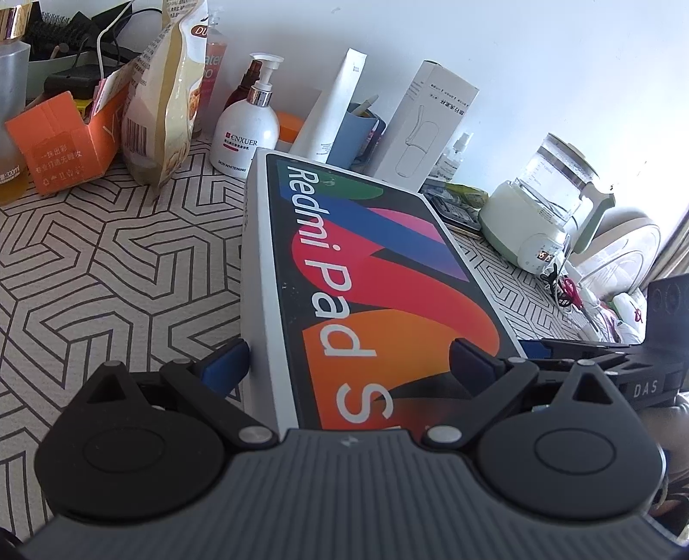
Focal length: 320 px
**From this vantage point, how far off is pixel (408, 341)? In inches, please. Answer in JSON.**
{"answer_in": 6}

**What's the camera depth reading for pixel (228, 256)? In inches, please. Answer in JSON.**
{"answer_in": 10}

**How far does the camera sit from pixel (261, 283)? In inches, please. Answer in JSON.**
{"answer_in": 5}

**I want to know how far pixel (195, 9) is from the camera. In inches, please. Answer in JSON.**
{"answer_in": 6}

